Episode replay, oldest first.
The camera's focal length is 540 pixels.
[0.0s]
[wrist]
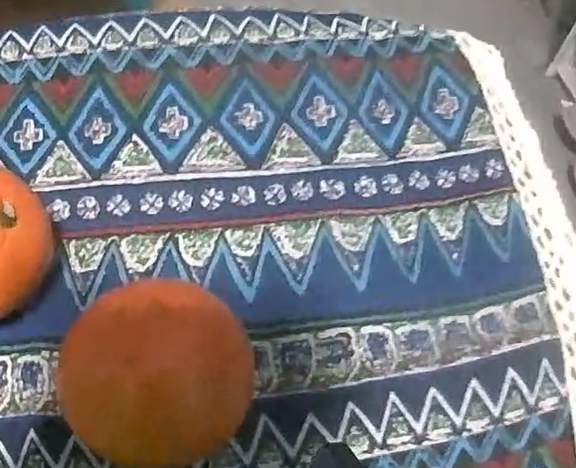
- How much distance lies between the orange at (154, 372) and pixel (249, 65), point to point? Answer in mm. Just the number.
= 173
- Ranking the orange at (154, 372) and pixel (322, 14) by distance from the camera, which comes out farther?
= pixel (322, 14)
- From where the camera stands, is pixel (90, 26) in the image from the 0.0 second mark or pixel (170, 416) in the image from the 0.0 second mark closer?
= pixel (170, 416) in the image from the 0.0 second mark
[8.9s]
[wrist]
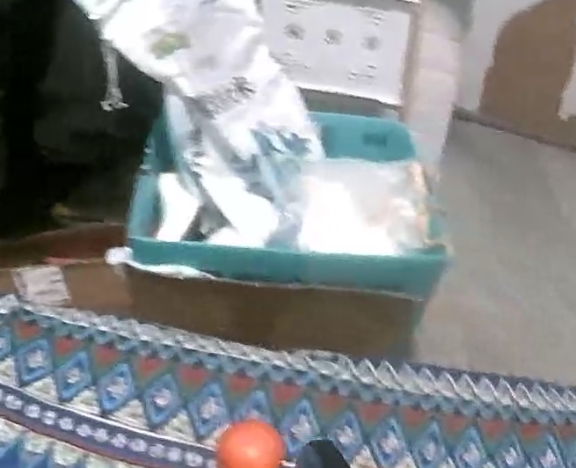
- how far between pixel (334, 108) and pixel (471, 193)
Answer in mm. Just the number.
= 679
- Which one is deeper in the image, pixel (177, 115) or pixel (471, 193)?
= pixel (471, 193)
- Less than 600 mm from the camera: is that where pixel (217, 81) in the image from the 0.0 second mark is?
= yes
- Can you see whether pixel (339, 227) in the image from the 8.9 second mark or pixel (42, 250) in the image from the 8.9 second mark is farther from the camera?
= pixel (42, 250) in the image from the 8.9 second mark
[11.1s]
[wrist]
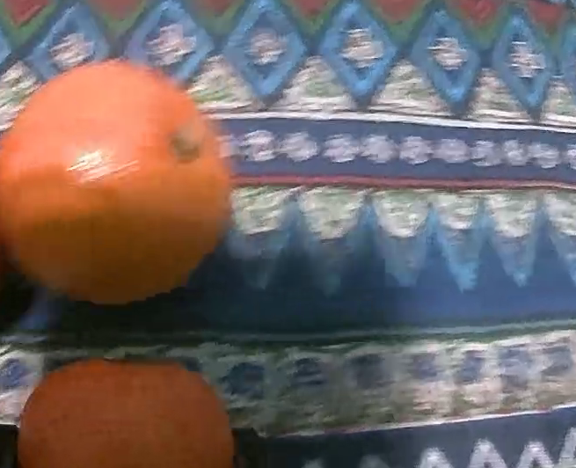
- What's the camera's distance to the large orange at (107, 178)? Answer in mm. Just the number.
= 111
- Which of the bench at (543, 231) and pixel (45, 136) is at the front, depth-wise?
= pixel (45, 136)
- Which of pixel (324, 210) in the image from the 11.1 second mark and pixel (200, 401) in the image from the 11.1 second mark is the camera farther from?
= pixel (324, 210) in the image from the 11.1 second mark
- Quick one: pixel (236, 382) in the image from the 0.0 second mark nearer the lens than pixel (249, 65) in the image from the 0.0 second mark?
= yes
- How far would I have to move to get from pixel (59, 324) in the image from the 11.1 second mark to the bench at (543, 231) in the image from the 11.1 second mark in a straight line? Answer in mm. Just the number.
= 167
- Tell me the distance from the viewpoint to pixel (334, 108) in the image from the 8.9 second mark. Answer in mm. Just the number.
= 790
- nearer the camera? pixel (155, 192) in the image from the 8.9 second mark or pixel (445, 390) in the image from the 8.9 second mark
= pixel (445, 390) in the image from the 8.9 second mark
